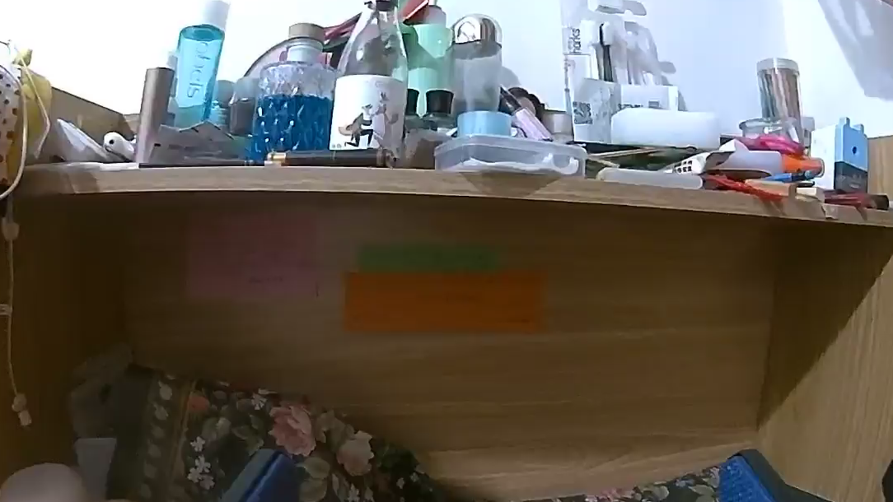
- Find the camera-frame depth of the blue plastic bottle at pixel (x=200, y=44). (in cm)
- Roughly 32.8 centimeters
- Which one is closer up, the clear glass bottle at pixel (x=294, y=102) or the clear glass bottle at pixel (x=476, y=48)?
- The clear glass bottle at pixel (x=294, y=102)
